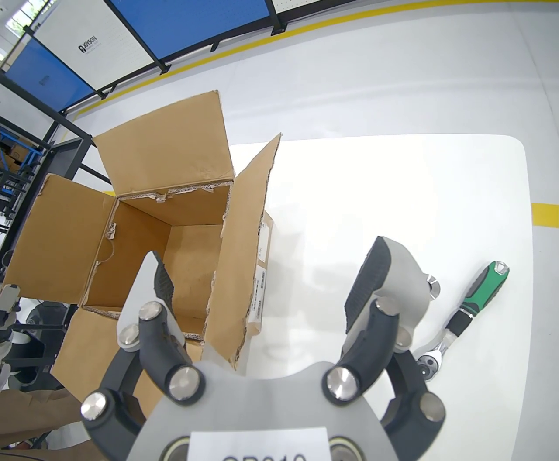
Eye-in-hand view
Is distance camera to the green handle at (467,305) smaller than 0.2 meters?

No.

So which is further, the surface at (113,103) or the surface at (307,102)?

surface at (113,103)

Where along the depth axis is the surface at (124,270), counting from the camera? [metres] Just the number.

0.463

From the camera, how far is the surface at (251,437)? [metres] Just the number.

0.048

